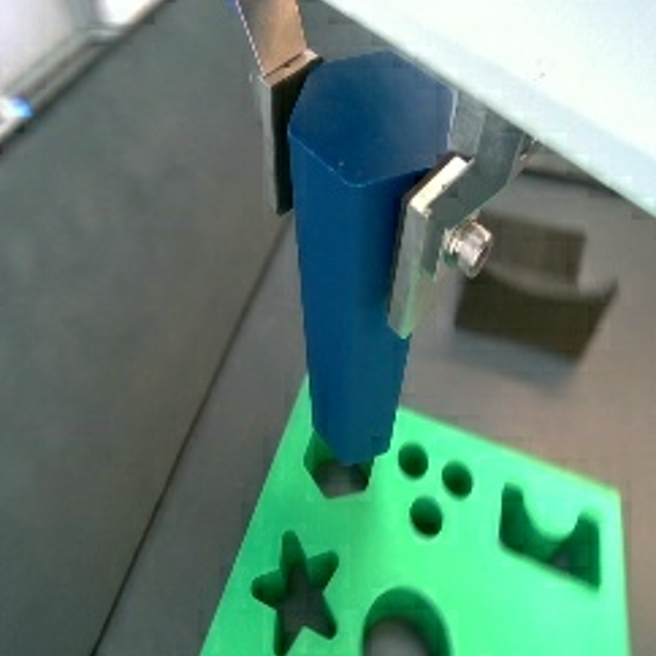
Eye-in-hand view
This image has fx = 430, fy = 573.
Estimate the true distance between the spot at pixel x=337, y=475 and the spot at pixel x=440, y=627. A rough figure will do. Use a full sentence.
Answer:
The segment joining the spot at pixel x=337, y=475 and the spot at pixel x=440, y=627 has a length of 118 mm.
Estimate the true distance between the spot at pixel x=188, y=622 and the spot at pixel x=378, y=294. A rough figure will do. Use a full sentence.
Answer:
The segment joining the spot at pixel x=188, y=622 and the spot at pixel x=378, y=294 has a length of 248 mm.
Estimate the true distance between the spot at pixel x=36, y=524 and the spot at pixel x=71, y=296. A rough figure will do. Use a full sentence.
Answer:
The segment joining the spot at pixel x=36, y=524 and the spot at pixel x=71, y=296 has a length of 124 mm.
